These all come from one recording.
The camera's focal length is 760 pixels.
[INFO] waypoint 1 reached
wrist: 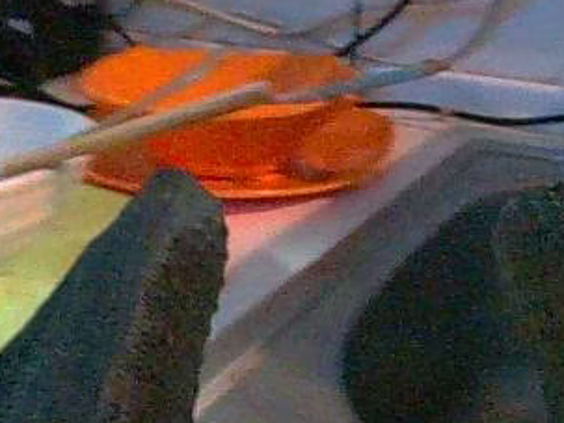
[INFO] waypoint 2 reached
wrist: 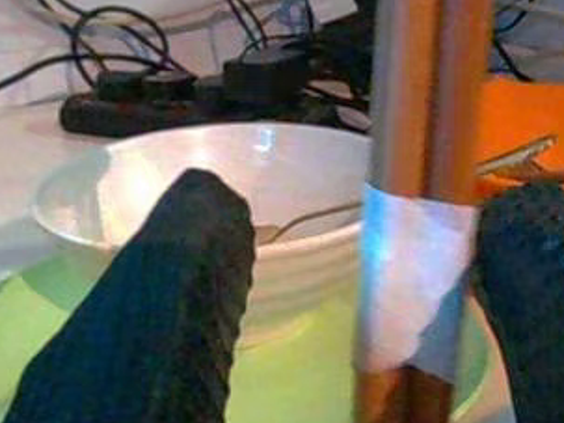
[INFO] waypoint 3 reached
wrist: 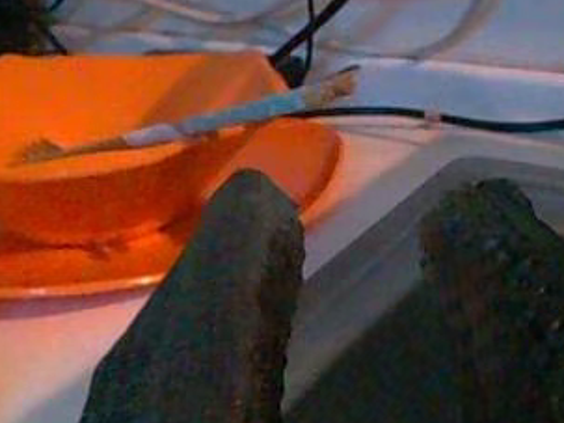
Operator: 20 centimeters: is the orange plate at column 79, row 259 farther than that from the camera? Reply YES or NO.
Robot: YES.
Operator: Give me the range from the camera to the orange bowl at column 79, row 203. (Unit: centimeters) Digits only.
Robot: 28.3
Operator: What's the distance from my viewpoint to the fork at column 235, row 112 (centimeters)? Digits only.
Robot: 25.1
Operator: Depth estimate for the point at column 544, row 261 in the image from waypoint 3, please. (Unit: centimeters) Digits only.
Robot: 7.7
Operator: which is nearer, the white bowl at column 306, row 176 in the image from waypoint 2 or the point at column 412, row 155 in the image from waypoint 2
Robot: point at column 412, row 155 in the image from waypoint 2
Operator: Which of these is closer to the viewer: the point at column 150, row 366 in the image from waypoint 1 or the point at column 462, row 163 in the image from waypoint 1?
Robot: point at column 150, row 366 in the image from waypoint 1
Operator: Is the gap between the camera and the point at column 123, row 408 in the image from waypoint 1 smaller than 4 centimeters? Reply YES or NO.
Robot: NO.
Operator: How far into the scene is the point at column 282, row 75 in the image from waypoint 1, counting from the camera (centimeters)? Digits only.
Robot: 52.1
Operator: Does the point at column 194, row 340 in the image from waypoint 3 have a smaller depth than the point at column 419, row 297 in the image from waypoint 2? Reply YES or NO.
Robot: YES.
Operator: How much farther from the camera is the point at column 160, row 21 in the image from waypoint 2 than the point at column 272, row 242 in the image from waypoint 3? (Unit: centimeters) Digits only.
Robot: 66.4
